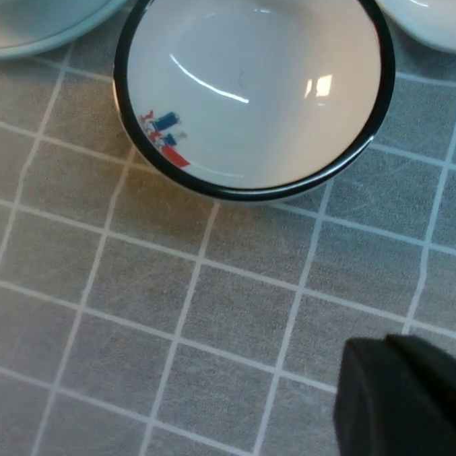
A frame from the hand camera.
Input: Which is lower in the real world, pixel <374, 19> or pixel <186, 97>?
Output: pixel <186, 97>
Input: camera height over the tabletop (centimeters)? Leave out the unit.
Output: 29.0
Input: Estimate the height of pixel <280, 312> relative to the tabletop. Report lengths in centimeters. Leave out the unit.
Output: 0.0
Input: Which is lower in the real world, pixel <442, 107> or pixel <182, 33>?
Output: pixel <442, 107>
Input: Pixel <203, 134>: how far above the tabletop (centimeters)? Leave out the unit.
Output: 2.5
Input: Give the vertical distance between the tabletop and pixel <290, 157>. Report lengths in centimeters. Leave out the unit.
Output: 3.8
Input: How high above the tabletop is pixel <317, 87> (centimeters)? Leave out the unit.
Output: 2.8
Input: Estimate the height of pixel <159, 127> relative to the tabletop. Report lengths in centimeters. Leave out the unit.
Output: 3.8
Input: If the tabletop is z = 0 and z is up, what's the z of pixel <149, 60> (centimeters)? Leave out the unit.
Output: 4.0
